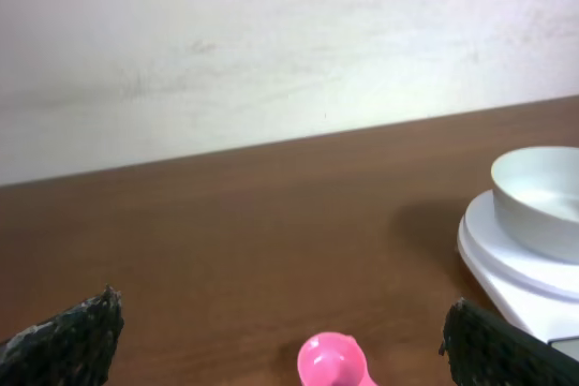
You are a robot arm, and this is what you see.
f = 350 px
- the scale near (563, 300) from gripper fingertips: 25.7 centimetres
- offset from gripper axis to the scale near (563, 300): right by 20.0 centimetres and down by 10.8 centimetres
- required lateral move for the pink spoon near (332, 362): right
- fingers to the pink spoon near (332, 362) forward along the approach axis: 9.9 centimetres
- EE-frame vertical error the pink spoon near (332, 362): down by 14.6 centimetres
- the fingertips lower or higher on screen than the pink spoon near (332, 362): higher
